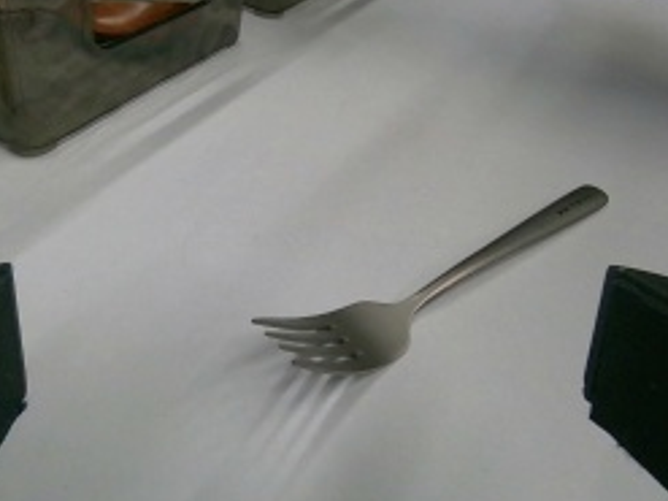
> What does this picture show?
A metal fork lies on a white surface between two dark gripper fingers, with part of a see-through grey container in the top left corner.
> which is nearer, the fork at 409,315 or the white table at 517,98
the fork
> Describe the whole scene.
A silver-coloured fork rests on a plain white surface, with its handle pointing to the upper right and its tines to the left. Dark gripper fingers show at the left and right edges. In the top left is part of a smoky, see-through container with something orange in it.
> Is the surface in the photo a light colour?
Yes, it's white.
